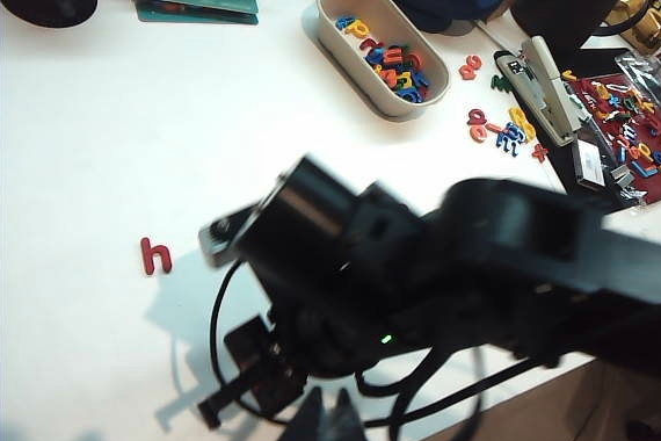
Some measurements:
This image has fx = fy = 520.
Distance from the claw tips to the red letter is estimated at 15.5 in.
